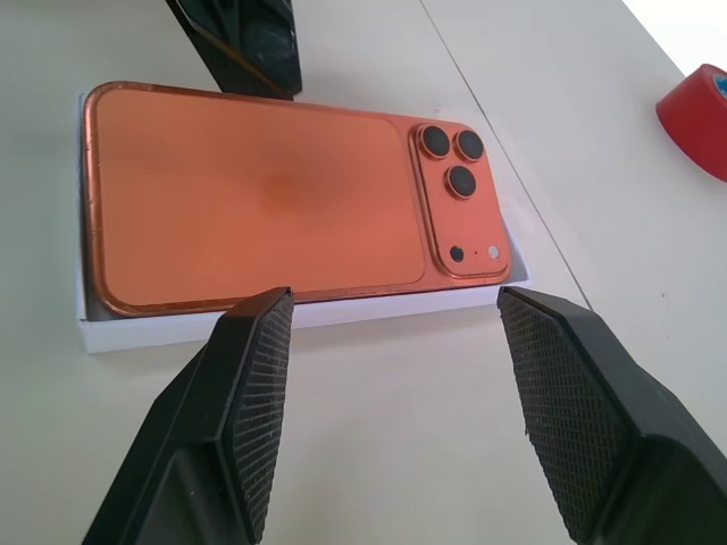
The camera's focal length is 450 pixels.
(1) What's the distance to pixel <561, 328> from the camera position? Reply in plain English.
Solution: I'd estimate 0.07 metres.
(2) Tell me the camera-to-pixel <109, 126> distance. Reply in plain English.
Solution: 0.14 metres from the camera.
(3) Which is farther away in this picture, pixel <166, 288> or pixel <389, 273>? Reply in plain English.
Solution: Pixel <389, 273> lies farther out.
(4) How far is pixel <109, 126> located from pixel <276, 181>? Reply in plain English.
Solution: They're about 0.05 metres apart.
